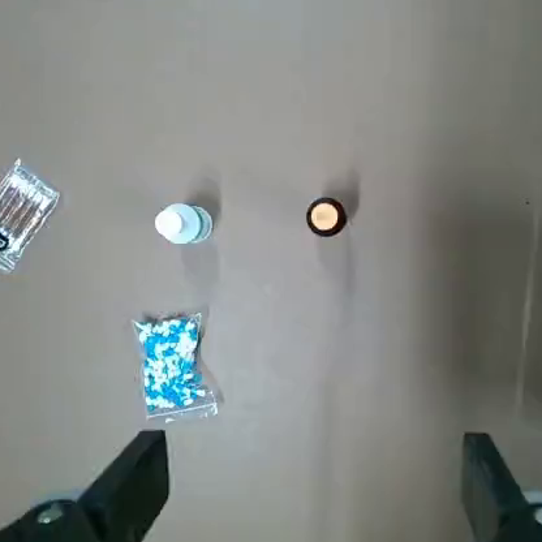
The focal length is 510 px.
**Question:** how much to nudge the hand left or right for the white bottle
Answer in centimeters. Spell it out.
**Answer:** left by eighteen centimetres

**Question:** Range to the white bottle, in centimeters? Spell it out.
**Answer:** fifty-five centimetres

